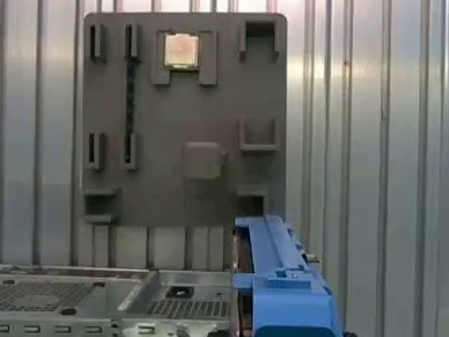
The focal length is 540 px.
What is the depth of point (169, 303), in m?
0.458
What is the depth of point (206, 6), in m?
0.555
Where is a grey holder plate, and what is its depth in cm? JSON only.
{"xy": [167, 108], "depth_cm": 54.8}
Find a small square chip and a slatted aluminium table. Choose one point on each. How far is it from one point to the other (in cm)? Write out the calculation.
Small square chip: pixel (181, 49), depth ≈ 53.5 cm
Slatted aluminium table: pixel (436, 90), depth ≈ 55.3 cm
Offset in the image plane ≈ 26.3 cm
Depth offset = 55.3 − 53.5 = 1.8 cm
Straight-line distance = √(offset in the image plane² + depth offset²) = √(26.3² + 1.8²) = 26.4 cm
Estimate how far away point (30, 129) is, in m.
0.557
